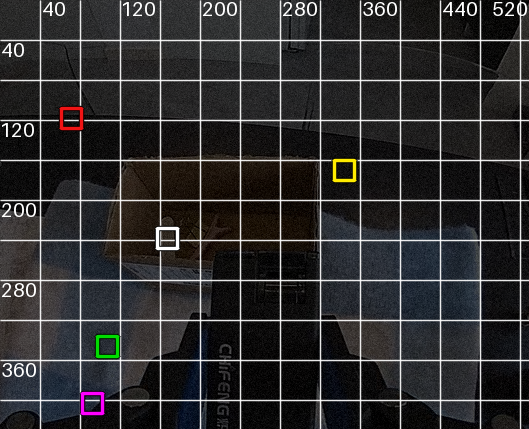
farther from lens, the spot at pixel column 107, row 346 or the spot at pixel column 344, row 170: The spot at pixel column 344, row 170
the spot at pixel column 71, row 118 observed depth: 61.8 cm
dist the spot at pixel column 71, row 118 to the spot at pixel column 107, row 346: 42.6 cm
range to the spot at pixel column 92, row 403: 37.7 cm
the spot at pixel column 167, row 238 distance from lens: 45.9 cm
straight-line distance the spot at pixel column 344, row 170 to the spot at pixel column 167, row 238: 26.7 cm
